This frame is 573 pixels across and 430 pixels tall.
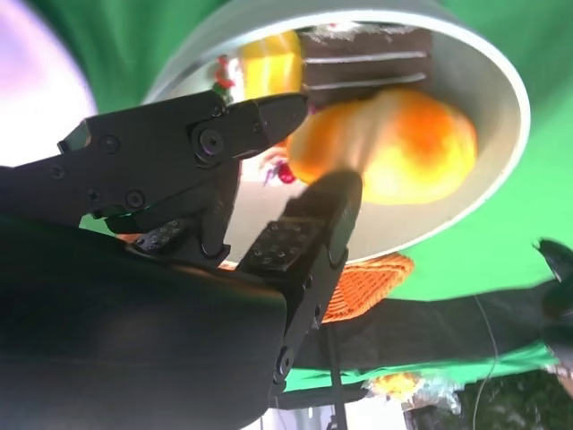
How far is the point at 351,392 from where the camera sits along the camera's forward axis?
1050 millimetres

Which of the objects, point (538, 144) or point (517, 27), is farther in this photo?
point (538, 144)

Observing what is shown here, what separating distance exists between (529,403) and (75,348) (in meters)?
3.829

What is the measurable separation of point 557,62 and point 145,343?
0.303 meters

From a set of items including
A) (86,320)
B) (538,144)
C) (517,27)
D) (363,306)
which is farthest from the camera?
(363,306)

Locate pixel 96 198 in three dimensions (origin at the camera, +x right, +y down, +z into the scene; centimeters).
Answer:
(-5.2, -0.4, 9.1)

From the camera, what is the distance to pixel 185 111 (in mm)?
104

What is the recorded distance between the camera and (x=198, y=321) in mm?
80

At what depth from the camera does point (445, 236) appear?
1.459 feet

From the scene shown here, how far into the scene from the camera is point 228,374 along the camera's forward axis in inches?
3.39

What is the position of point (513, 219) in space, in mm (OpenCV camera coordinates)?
(275, 7, 428)

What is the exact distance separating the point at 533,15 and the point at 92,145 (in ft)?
0.825

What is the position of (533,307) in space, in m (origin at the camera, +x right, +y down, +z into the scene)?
(0.641, 0.248, 0.914)

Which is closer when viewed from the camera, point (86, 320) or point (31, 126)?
point (86, 320)

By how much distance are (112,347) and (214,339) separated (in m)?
0.023

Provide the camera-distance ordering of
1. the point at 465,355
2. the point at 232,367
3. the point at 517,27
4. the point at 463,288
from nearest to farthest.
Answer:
the point at 232,367
the point at 517,27
the point at 463,288
the point at 465,355

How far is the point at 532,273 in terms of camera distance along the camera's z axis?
60.1 cm

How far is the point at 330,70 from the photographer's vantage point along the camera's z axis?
0.184 m

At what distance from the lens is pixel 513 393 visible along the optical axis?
296.9 centimetres

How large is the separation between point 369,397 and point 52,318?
1.178 metres

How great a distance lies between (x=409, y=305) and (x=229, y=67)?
854 mm

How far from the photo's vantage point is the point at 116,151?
93 millimetres
